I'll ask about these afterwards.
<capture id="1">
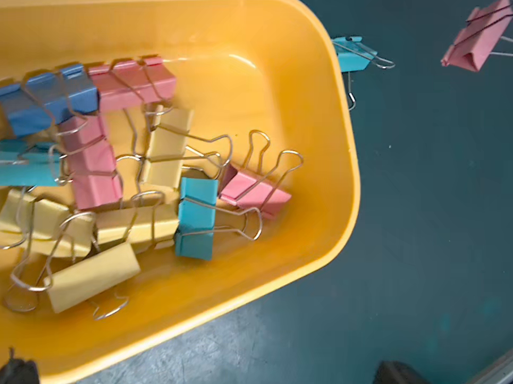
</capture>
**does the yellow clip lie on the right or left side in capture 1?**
left

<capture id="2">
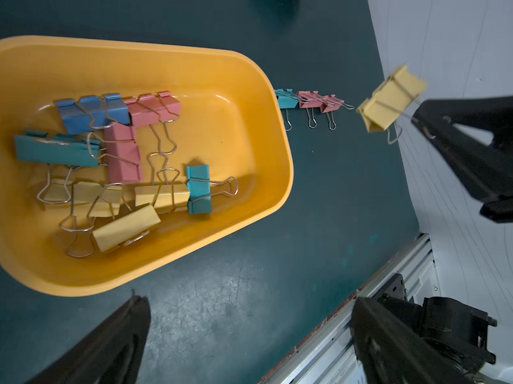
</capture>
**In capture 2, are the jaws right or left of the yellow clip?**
left

